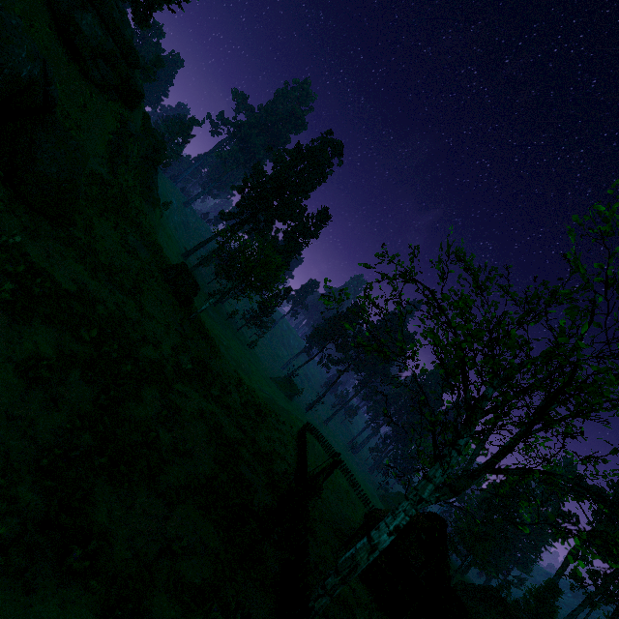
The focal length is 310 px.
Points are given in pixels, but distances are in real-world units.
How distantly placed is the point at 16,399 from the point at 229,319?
65697mm

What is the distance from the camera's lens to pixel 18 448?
299 inches

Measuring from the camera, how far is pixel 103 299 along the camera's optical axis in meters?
15.6

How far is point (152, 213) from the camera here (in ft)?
115

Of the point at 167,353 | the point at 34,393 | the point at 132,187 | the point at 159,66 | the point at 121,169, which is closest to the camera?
the point at 34,393

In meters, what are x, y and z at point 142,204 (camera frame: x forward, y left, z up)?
(32.75, 17.65, 11.10)

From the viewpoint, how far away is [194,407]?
1636 centimetres

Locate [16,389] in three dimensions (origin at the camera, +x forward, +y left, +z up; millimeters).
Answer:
(8305, 7851, -2141)

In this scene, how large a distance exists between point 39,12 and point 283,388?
60840 mm

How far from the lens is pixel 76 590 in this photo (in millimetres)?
6395

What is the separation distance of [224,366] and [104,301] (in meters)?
17.7

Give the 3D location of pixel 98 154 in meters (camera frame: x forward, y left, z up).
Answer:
(23.14, 15.80, 11.61)

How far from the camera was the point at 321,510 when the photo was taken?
30422mm

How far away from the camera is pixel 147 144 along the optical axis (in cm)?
3288

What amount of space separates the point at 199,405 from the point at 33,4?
24554mm

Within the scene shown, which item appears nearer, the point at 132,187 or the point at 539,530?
the point at 132,187

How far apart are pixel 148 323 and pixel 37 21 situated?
18.5 metres

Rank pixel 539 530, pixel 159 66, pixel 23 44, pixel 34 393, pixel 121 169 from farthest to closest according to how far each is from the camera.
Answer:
pixel 539 530 → pixel 159 66 → pixel 121 169 → pixel 23 44 → pixel 34 393

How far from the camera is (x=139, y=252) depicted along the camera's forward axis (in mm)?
23016

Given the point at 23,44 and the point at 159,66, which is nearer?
the point at 23,44

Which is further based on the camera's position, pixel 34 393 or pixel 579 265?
pixel 579 265

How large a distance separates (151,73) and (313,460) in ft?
278

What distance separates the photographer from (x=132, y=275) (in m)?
20.7
